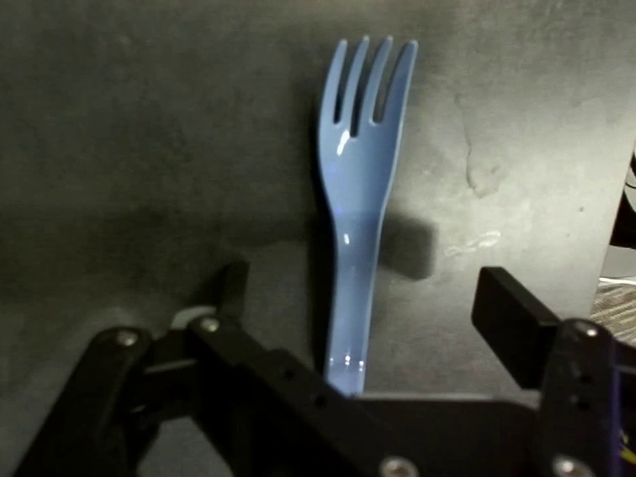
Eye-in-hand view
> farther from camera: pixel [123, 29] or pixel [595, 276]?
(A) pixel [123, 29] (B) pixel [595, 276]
B
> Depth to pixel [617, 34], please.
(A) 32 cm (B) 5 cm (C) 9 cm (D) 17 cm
D
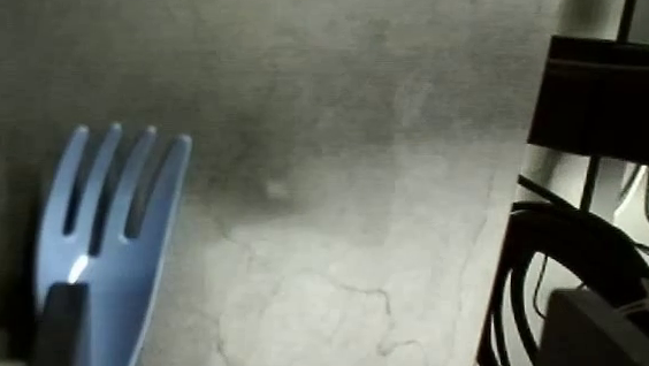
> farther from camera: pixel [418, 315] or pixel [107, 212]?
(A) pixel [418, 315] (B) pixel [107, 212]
A
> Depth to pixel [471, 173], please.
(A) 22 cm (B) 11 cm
A
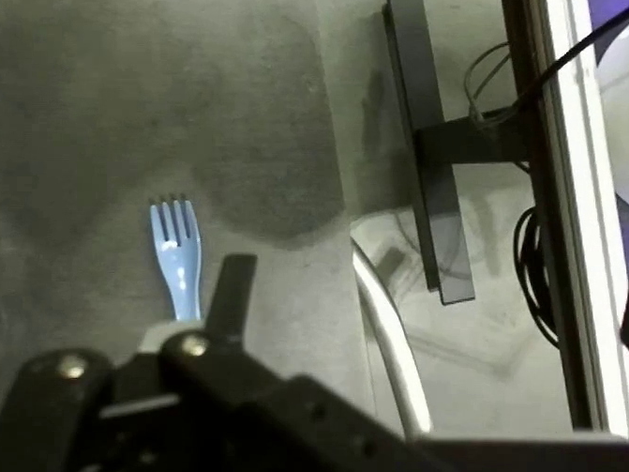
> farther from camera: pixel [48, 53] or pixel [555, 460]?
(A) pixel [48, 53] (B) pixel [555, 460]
A
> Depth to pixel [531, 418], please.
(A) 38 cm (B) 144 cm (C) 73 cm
B
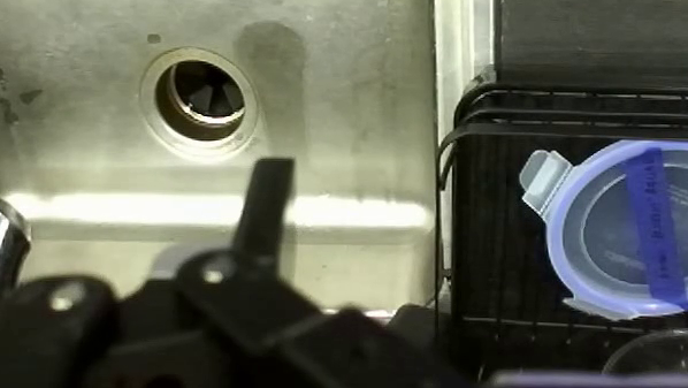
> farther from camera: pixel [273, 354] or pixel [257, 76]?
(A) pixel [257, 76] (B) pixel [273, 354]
A
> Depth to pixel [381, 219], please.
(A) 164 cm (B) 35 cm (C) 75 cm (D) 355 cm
C
